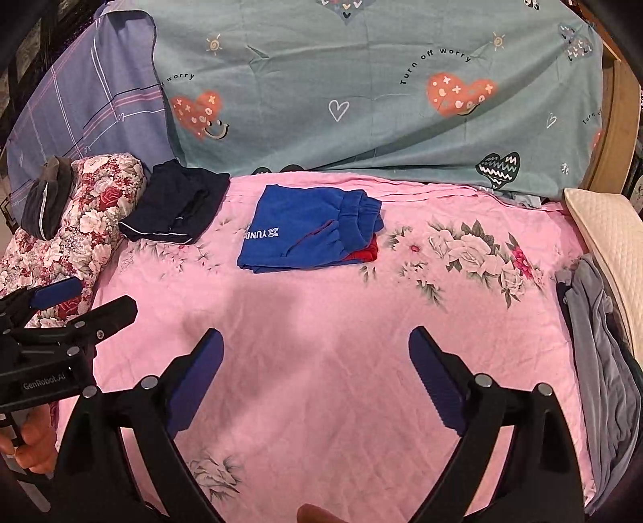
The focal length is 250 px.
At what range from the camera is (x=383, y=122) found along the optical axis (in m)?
0.444

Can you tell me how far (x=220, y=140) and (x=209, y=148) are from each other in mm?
48

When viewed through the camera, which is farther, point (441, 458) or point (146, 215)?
point (146, 215)

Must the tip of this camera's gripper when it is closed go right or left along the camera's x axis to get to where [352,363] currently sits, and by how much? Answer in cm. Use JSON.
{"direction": "right", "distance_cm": 4.3}

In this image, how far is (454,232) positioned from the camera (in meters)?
0.437

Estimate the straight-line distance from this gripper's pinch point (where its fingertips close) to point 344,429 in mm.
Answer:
202

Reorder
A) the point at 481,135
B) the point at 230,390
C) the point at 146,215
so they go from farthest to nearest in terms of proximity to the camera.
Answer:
1. the point at 146,215
2. the point at 481,135
3. the point at 230,390

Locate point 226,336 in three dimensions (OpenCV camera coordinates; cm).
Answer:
(-13.6, 11.0, 33.8)

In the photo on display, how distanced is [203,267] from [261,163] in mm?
297

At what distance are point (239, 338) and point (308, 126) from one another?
1.457 ft

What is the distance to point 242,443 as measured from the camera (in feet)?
0.768

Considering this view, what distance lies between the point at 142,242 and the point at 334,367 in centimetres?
51.0

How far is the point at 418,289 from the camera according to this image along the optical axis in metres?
0.368

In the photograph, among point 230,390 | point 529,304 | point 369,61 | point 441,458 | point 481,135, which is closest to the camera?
point 441,458

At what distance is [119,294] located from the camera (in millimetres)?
395

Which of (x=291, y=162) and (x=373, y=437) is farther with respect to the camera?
(x=291, y=162)

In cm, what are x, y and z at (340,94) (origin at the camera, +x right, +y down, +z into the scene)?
(4.6, -34.4, 42.4)

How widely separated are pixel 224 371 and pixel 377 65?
23.50 inches

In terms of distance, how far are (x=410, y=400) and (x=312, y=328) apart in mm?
168

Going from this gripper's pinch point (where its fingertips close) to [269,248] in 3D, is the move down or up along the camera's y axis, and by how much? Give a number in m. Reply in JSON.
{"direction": "up", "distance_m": 0.059}

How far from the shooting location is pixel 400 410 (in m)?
0.254

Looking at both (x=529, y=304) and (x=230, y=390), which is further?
(x=529, y=304)

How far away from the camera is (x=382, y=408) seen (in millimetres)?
259

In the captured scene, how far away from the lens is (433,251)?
0.414 meters

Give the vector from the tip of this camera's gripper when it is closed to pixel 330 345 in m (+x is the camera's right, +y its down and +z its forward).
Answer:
(0.014, 0.076, 0.193)

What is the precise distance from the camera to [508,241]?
0.416 m

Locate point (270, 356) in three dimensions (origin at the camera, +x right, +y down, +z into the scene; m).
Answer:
(-0.066, 0.128, 0.316)
